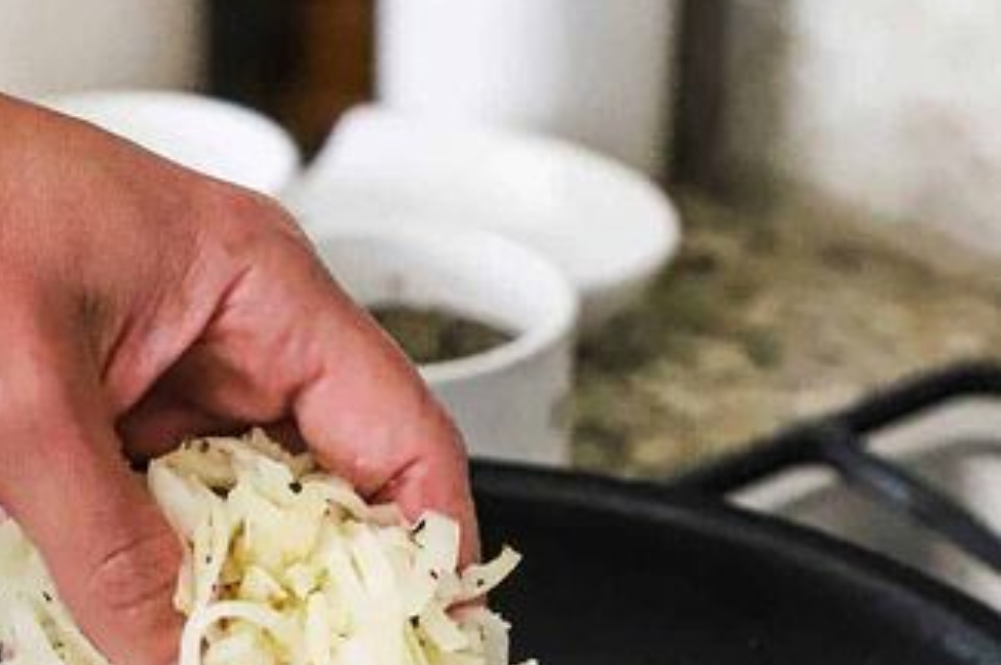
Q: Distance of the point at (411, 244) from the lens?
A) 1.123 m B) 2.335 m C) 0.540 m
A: A)
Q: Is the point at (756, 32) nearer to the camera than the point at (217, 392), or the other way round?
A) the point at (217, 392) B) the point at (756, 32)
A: A)
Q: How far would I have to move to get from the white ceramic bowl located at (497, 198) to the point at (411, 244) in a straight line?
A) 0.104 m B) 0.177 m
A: A)
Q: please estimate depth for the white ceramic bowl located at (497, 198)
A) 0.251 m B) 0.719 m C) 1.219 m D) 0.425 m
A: C)
